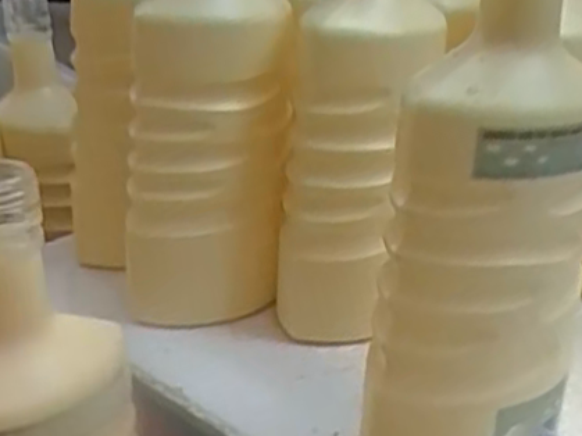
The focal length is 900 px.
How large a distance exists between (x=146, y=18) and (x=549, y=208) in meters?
0.216

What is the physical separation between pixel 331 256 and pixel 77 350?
0.146 metres

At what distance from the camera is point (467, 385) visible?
13.80 inches

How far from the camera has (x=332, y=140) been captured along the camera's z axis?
44.6cm

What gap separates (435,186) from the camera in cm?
32.6

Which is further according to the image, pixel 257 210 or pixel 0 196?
pixel 257 210

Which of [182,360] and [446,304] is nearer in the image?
[446,304]

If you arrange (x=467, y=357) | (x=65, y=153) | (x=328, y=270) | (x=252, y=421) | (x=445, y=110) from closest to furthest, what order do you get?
1. (x=445, y=110)
2. (x=467, y=357)
3. (x=252, y=421)
4. (x=328, y=270)
5. (x=65, y=153)

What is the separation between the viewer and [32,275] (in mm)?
359

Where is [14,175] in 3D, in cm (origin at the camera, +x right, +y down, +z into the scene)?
(-10.3, -1.6, 34.0)

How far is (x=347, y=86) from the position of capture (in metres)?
0.435

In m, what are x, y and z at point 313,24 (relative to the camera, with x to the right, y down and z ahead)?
(0.011, -0.096, 0.441)

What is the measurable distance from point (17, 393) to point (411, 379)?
154 mm

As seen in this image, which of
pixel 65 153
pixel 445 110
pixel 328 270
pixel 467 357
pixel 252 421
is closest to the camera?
pixel 445 110

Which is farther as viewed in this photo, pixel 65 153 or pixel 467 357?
pixel 65 153

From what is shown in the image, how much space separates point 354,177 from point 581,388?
0.160 meters

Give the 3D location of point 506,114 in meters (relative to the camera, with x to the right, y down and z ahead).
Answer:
(0.075, -0.036, 0.309)

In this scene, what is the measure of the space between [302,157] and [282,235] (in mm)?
55

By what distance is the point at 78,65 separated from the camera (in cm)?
50.9

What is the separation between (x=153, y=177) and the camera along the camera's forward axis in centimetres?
45.9

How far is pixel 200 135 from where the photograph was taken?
0.446 m

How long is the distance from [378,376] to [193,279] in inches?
6.60

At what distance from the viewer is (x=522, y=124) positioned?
1.022 ft
